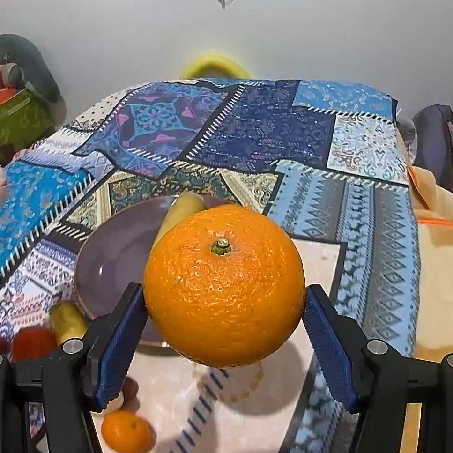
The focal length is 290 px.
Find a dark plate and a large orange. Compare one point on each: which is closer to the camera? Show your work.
Dark plate: at (112, 258), depth ≈ 27.9 cm
Large orange: at (224, 277), depth ≈ 9.4 cm
Depths: 9.4 < 27.9
Closer: large orange
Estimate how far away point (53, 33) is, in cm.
109.8
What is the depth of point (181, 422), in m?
0.17
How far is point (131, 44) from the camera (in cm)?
114.4
